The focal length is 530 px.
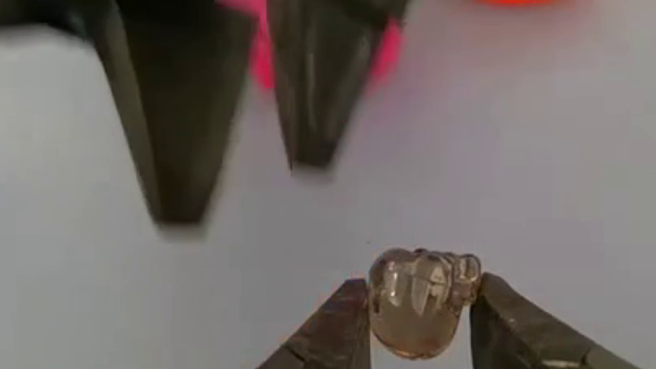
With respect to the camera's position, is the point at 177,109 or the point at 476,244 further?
the point at 476,244

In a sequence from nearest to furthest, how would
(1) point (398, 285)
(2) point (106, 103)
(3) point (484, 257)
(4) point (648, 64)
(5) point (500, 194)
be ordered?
(1) point (398, 285)
(3) point (484, 257)
(5) point (500, 194)
(4) point (648, 64)
(2) point (106, 103)

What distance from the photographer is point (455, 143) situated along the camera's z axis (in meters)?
0.287

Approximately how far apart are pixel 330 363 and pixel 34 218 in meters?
0.275

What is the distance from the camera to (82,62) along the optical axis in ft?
1.232

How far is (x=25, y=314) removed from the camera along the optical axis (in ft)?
0.843

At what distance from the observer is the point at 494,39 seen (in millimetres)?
338

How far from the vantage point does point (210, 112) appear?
0.134 m

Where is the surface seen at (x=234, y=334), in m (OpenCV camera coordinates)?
(-0.041, 0.067, 0.235)

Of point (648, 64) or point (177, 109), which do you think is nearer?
point (177, 109)

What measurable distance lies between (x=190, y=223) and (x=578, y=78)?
0.268m

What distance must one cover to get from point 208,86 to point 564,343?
0.336 ft

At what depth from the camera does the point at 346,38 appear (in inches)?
3.74

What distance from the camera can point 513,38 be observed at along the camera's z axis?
13.25 inches

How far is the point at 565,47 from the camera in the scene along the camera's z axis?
32.4 cm

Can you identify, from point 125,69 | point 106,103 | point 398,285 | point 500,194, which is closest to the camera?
point 398,285

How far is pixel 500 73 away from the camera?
317mm

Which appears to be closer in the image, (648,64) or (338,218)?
(338,218)

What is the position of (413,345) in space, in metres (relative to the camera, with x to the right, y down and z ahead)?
(0.016, 0.029, 0.093)

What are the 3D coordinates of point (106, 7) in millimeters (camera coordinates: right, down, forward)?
(-51, -40, 128)

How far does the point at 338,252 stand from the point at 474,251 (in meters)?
0.065

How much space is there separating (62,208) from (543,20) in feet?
1.027

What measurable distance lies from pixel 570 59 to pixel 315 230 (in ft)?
0.625
